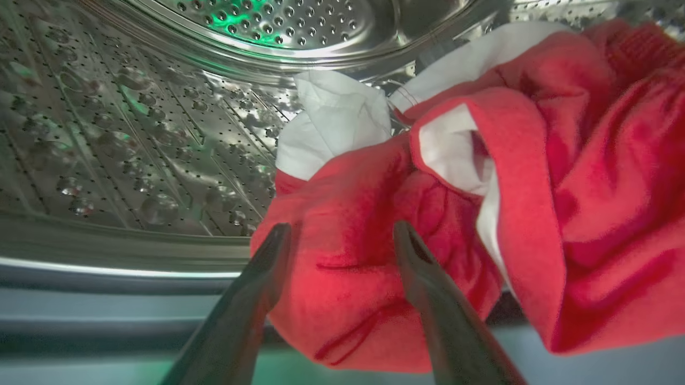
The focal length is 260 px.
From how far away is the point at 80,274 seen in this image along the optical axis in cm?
11.6

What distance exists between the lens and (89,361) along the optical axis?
101mm

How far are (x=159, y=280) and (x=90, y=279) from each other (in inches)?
1.17

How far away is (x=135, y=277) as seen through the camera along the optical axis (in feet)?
0.405

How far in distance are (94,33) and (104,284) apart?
312 millimetres

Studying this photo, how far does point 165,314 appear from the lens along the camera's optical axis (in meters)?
0.119

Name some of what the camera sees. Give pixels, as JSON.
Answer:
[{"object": "clothes", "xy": [352, 267]}, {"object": "perforated steel drum", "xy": [133, 133]}, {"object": "grey rubber ring", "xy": [107, 305]}]

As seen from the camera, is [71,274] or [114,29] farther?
[114,29]

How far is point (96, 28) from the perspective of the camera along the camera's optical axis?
0.263 metres

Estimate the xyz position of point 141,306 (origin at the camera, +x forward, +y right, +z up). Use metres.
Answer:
(0.118, -0.095, -0.047)

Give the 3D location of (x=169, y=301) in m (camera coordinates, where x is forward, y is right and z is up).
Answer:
(0.123, -0.085, -0.046)

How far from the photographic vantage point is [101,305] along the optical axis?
0.113 metres

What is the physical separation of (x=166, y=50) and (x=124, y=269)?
0.294 metres

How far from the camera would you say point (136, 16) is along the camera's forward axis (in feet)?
0.892

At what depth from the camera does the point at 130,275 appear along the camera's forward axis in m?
0.123

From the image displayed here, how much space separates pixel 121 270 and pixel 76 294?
0.019 meters
